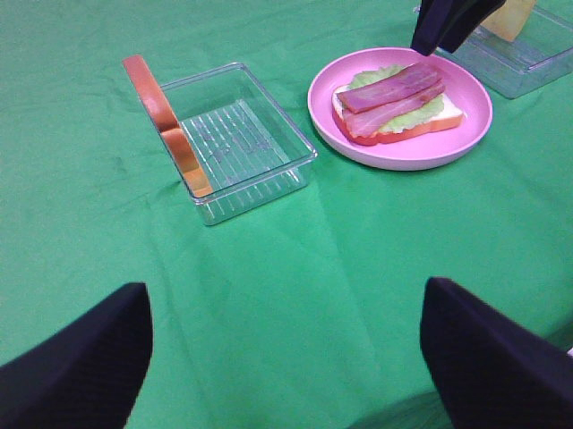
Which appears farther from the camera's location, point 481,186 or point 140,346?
point 481,186

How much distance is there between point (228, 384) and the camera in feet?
1.126

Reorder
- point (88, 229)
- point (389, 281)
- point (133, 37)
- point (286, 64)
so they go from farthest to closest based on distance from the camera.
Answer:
point (133, 37)
point (286, 64)
point (88, 229)
point (389, 281)

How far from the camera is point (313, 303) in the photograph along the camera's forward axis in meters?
0.385

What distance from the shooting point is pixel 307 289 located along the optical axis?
1.293ft

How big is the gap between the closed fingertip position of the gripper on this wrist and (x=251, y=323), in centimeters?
26.7

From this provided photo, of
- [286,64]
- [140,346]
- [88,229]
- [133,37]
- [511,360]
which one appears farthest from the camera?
[133,37]

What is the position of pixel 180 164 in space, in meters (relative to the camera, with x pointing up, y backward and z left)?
(0.029, -0.415, 0.098)

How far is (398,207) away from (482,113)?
0.533 feet

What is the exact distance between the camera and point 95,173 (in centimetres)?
49.6

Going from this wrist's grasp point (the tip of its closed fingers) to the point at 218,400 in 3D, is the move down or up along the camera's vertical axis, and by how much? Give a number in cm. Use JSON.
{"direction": "down", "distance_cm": 12.4}

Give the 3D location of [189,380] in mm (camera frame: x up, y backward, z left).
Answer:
(-144, -346, 74)

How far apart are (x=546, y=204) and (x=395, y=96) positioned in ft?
0.626

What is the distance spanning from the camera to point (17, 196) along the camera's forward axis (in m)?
0.477

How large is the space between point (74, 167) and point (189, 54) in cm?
25.1

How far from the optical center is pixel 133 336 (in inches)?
4.19

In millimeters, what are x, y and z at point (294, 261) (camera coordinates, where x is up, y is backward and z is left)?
(-62, -413, -9)

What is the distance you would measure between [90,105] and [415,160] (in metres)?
0.413

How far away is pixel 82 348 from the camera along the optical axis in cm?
8.4

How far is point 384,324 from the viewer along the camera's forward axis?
0.371 meters

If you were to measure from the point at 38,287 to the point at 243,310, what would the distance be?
188mm

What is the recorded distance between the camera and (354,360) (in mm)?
352

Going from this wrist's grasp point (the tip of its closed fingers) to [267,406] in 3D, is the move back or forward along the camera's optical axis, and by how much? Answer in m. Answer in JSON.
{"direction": "forward", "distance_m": 0.212}

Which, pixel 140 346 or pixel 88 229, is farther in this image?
pixel 88 229

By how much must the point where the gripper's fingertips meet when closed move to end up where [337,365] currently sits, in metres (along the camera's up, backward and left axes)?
(-0.103, -0.229, -0.041)

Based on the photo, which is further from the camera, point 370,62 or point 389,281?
point 370,62

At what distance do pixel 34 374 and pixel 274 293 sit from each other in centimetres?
32.4
